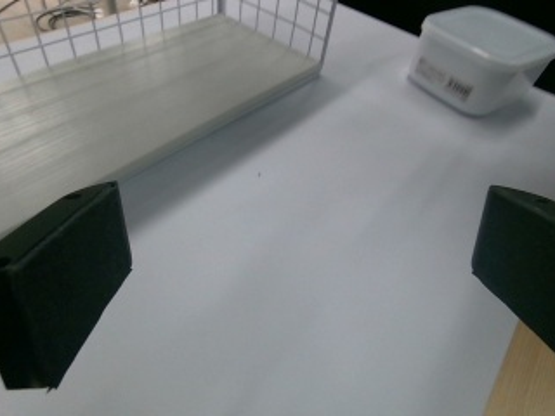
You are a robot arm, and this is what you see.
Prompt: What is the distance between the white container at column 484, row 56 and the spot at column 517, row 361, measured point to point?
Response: 10.5 inches.

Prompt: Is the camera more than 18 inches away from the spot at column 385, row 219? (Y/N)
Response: N.

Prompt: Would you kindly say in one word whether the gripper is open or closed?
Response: Open

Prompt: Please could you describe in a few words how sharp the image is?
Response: Soft and slightly blurry

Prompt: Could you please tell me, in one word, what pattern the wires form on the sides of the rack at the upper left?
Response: Grid

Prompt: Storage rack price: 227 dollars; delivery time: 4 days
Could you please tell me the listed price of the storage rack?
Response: The storage rack is priced at 227 dollars.

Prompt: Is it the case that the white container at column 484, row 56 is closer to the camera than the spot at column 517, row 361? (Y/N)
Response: N.

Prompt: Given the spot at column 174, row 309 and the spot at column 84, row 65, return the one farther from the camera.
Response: The spot at column 84, row 65.

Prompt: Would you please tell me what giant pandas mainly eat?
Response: Giant pandas mainly eat bamboo.

